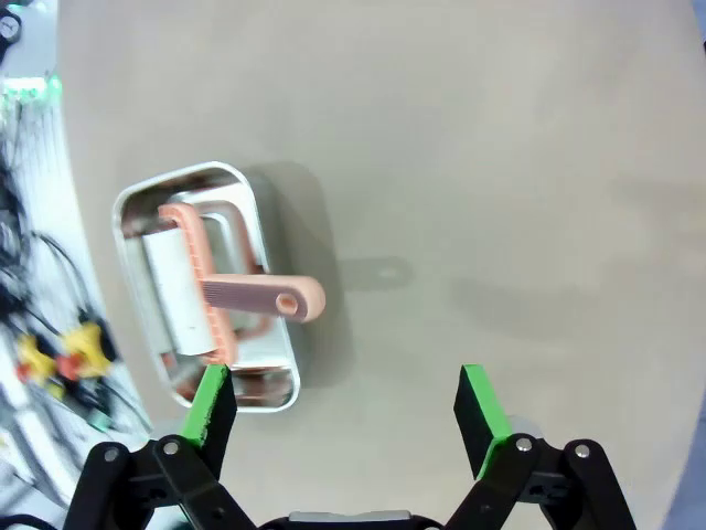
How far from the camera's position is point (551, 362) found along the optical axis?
284 mm

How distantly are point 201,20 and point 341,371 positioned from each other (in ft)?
1.039

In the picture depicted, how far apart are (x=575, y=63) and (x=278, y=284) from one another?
248mm

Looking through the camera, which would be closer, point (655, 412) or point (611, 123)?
point (611, 123)

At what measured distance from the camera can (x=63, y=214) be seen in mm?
534

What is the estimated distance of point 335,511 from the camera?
0.379 meters

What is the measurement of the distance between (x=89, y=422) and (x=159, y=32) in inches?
25.84

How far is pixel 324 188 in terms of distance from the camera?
287 mm

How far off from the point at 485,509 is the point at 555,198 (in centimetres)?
23.6

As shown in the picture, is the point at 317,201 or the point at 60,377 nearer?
the point at 317,201

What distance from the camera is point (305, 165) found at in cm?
28.4

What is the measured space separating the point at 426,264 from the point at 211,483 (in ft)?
0.760

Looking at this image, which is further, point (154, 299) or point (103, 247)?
point (103, 247)

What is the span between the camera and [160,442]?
0.089 metres

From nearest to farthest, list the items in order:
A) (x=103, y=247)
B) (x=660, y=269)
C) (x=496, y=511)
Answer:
(x=496, y=511)
(x=660, y=269)
(x=103, y=247)

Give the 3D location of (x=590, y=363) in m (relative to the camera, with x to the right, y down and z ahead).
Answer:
(0.190, 0.074, 0.277)

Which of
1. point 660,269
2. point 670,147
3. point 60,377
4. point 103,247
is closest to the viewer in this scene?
point 670,147

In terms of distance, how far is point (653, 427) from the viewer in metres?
0.275

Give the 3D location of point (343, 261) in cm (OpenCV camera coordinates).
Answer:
(-0.8, -0.8, 30.0)

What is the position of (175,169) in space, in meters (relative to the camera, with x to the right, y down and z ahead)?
(-0.151, -0.087, 0.308)

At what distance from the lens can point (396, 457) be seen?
341 mm

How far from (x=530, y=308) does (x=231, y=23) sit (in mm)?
319

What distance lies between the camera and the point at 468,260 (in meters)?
0.279
